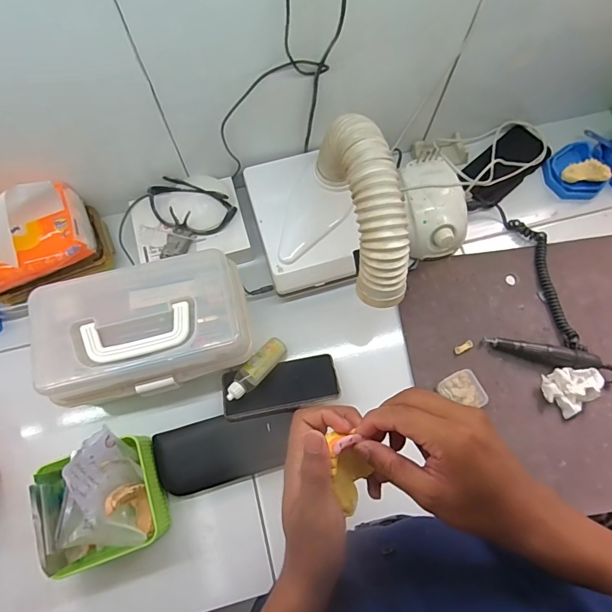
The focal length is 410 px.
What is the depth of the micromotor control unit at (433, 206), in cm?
64.1
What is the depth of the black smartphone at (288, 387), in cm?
57.1
